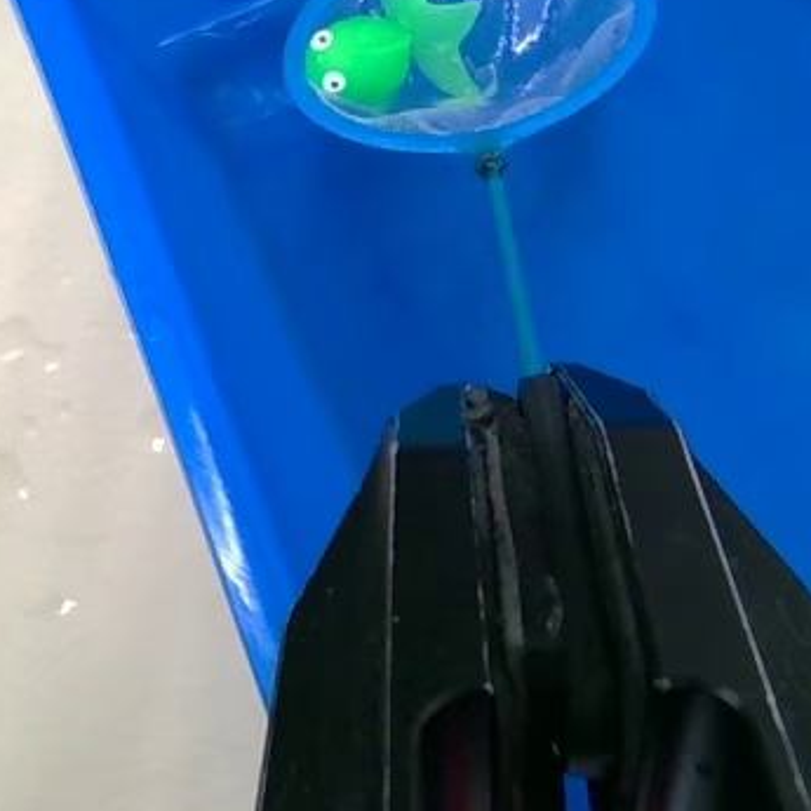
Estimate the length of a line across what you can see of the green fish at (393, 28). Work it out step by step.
Physical size ~ 2.9 cm
Edge pixels: (328, 27), (469, 31)
Apparent size = sqrt((469 - 328)**2 + (31 - 27)**2) = 141 px
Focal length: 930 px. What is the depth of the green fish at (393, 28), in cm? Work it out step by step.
Distance = focal length * physical size / apparent size = 930 * 2.9 / 141 = 19.1 cm
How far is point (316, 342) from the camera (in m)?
0.21
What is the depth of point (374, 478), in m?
0.07
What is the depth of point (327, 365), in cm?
20.6
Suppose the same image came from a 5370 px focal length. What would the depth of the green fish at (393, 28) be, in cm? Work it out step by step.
Distance = focal length * physical size / apparent size = 5370 * 2.9 / 141 = 110.4 cm
